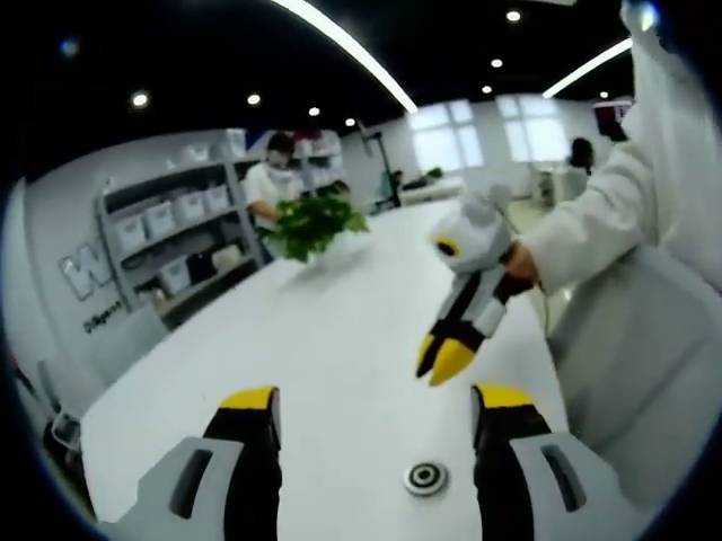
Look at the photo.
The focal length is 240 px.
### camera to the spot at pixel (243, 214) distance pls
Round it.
I'd estimate 2.1 m.

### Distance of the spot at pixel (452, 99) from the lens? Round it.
I'd estimate 3.7 m.

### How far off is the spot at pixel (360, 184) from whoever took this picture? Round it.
About 5.0 m from the camera.

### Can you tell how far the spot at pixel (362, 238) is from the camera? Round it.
The camera is 1.2 m from the spot at pixel (362, 238).

